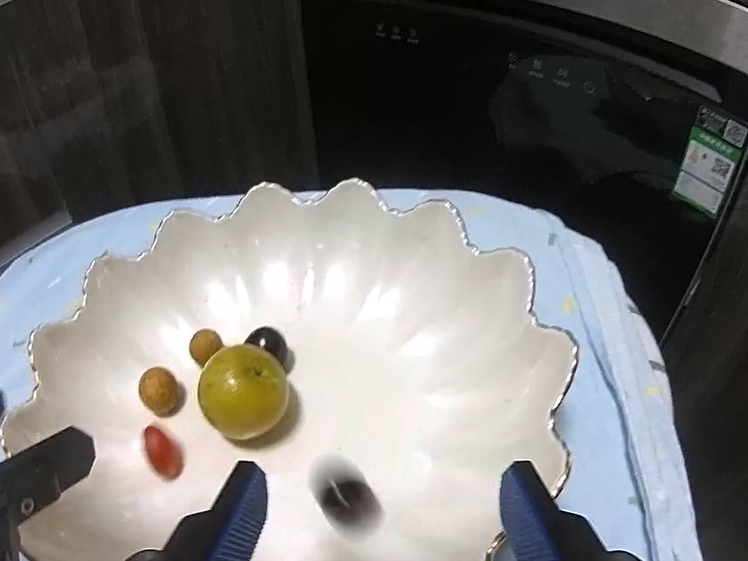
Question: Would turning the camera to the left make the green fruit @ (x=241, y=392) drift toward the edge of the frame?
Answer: no

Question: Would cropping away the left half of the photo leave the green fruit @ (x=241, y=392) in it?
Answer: no

